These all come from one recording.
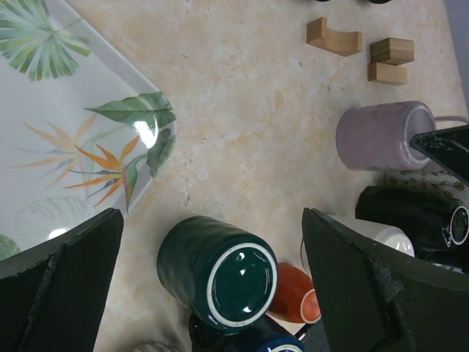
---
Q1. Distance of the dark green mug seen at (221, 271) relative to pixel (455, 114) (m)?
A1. 0.587 m

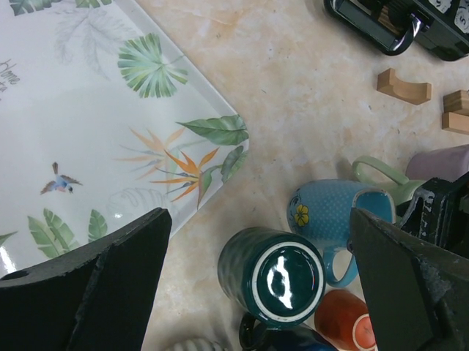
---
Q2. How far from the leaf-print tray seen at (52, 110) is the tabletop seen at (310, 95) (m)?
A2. 0.286 m

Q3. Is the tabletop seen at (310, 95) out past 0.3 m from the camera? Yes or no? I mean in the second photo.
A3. yes

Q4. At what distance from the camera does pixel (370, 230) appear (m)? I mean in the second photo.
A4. 0.119 m

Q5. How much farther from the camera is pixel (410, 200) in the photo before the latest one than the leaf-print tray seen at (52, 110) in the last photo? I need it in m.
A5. 0.107 m

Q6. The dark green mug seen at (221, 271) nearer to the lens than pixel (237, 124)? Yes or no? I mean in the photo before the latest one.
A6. yes

